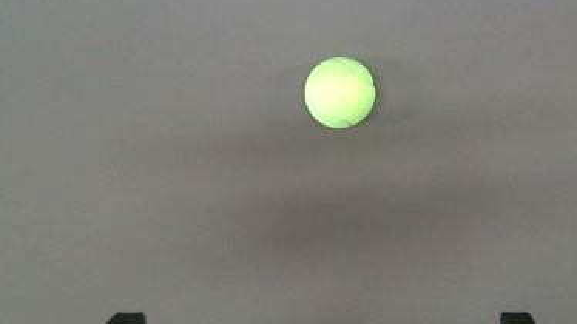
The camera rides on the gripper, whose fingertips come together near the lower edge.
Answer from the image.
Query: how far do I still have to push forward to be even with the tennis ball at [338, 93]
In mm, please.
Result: 378
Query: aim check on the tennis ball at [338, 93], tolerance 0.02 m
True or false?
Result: false
